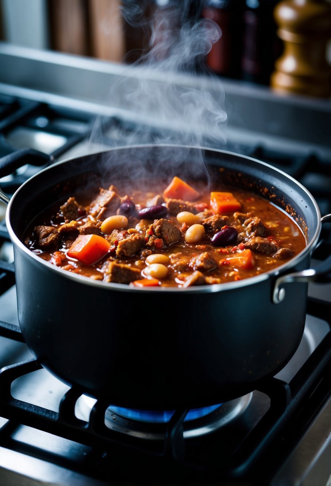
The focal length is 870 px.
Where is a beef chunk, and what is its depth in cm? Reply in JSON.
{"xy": [121, 273], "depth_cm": 62.5}
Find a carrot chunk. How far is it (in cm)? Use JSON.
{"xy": [89, 249], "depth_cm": 66.4}
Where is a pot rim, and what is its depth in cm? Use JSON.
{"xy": [168, 289], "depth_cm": 54.5}
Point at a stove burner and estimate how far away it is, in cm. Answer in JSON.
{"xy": [159, 428], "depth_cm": 63.4}
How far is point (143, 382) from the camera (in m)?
0.58
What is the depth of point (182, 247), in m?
0.69
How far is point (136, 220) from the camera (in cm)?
73.2
